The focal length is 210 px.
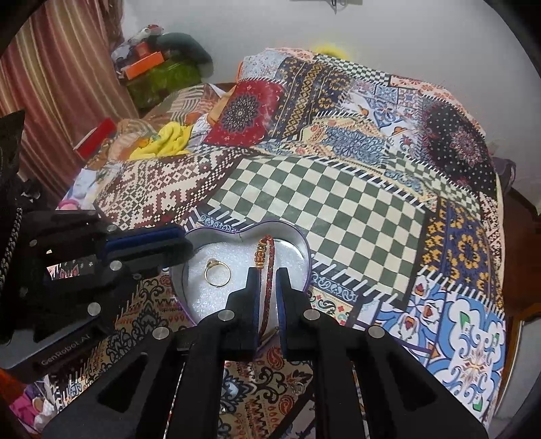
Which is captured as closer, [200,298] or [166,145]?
[200,298]

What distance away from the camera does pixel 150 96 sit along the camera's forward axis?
3.811 ft

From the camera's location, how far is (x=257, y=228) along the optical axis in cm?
15.2

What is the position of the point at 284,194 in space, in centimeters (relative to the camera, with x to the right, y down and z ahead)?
(1.9, -2.8, 19.7)

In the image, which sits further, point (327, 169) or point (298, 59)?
point (298, 59)

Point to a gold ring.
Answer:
[218,274]

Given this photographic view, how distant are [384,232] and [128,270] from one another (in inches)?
7.64

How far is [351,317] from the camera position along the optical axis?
0.448 feet

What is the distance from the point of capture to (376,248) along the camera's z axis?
161 mm

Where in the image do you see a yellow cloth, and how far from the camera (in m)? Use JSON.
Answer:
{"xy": [166, 142], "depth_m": 0.494}

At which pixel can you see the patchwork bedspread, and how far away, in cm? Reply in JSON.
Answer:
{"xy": [338, 189], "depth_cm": 19.1}

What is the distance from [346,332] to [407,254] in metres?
0.130

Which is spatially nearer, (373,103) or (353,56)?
(373,103)

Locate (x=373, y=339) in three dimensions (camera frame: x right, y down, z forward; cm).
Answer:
(4.0, 4.3, 6.0)

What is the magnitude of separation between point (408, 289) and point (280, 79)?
508mm

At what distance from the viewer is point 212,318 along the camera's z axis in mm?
76

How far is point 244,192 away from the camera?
0.661 feet

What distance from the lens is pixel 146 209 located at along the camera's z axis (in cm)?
22.5

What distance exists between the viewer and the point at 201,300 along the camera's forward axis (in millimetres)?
133

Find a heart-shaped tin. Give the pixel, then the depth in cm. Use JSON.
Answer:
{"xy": [298, 247], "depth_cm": 14.5}

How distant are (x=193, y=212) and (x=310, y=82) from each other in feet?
1.415
